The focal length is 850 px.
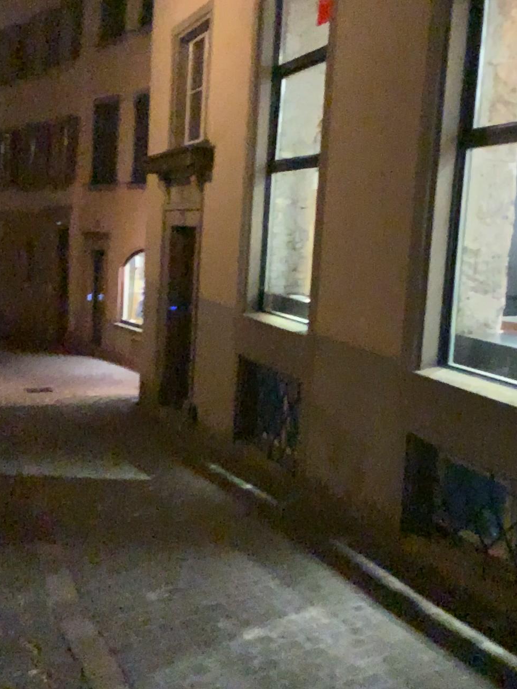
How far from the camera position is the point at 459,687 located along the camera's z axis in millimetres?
3484

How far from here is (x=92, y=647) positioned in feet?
12.6

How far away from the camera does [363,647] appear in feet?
12.7

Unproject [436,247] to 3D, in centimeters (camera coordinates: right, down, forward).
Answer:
(104, -57, 490)

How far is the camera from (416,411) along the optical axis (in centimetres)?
492

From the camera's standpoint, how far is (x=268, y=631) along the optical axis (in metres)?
4.04

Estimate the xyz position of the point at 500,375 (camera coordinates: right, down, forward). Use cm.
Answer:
(134, 18, 465)

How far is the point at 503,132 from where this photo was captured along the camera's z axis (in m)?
4.37

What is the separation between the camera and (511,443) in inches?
163

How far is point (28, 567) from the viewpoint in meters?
4.76

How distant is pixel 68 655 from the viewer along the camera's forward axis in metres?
3.75
